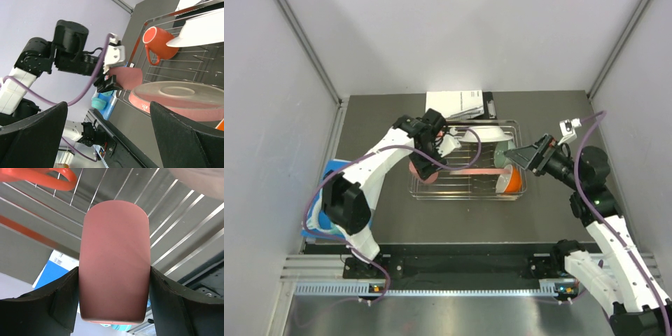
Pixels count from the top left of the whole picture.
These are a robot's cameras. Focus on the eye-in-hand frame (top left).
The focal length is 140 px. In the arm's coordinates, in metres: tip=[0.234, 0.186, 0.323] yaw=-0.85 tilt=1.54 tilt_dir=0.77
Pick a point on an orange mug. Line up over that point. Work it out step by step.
Orange mug: pixel (159, 42)
Where the gripper would land: (222, 144)
Gap right in the picture ≈ -0.010 m
Gap up in the picture ≈ 0.282 m
Picture right, in the arm's axes = (cos(yaw), sin(yaw)) = (cos(-0.85), sin(-0.85)) = (0.660, -0.751)
Picture up, in the arm's axes = (-sin(yaw), cos(yaw)) = (0.751, 0.660)
Move = gap right × picture right + gap up × picture up = -0.010 × (0.660, -0.751) + 0.282 × (0.751, 0.660) = (0.205, 0.194) m
New position = tip + move = (0.234, 0.186) + (0.205, 0.194) = (0.439, 0.380) m
Distance to move = √(0.205² + 0.194²) = 0.282 m
Lined up before moving (within 0.02 m)? 0.282 ≥ 0.02, so no
